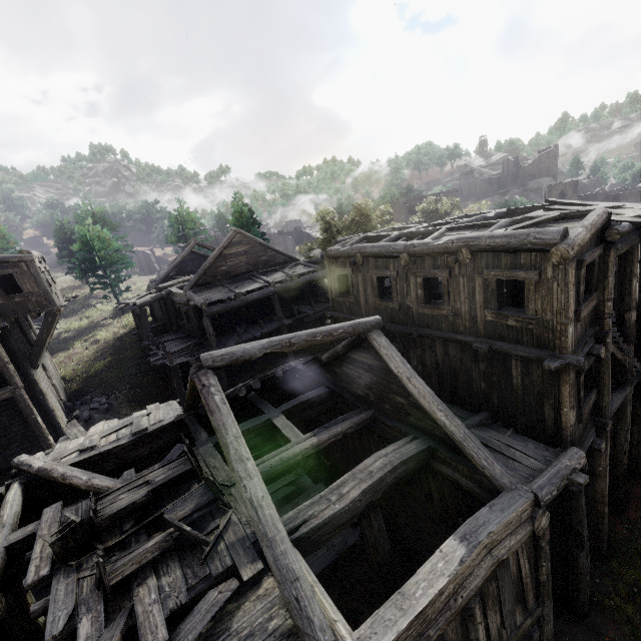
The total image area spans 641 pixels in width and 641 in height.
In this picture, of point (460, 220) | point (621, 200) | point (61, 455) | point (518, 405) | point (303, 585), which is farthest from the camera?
point (621, 200)

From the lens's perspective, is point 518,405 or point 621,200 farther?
point 621,200

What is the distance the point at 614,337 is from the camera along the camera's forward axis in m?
9.08

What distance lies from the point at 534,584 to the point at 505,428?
12.3 feet

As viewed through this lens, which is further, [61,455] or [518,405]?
[61,455]

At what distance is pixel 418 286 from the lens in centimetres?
1059

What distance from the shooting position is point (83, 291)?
46500mm

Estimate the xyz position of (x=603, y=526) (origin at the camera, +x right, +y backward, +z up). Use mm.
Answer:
(9001, -10195, -6547)

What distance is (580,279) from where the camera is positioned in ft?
24.8

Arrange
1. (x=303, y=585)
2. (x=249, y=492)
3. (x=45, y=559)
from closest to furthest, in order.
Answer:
(x=303, y=585)
(x=249, y=492)
(x=45, y=559)

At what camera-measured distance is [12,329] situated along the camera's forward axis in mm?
16391

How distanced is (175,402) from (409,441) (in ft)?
32.4

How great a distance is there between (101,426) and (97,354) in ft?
53.6

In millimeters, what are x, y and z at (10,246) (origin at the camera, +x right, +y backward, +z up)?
(-29499, -30500, 7005)

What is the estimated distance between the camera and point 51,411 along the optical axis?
54.9ft

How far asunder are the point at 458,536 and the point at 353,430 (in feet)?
13.5

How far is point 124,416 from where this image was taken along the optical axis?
1880cm

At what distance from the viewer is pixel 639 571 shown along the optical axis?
9555 millimetres

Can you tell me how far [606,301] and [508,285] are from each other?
2.43 meters

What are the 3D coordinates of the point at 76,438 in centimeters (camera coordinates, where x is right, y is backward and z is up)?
(-892, -1172, -430)

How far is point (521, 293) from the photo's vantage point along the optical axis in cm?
1007

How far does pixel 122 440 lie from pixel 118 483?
9.56 ft

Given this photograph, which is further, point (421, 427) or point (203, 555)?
point (421, 427)
